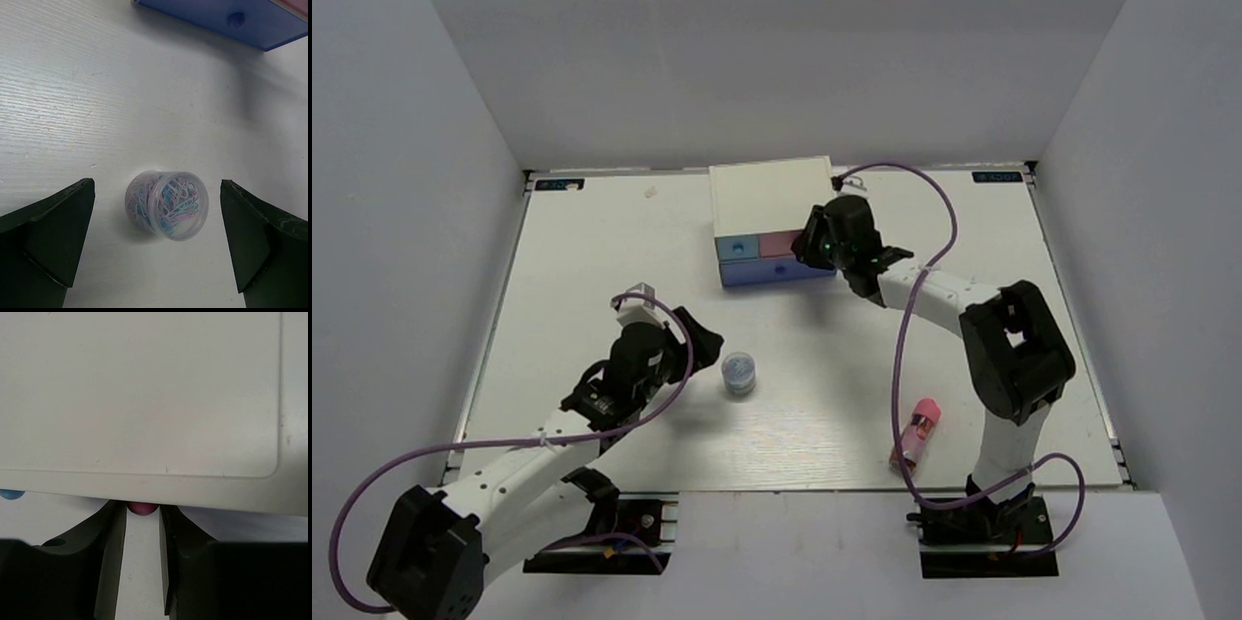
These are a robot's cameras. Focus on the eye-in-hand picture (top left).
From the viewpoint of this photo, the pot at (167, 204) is twenty-one centimetres away.
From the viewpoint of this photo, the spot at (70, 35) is twenty-two centimetres away.
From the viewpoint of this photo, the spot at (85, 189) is fourteen centimetres away.
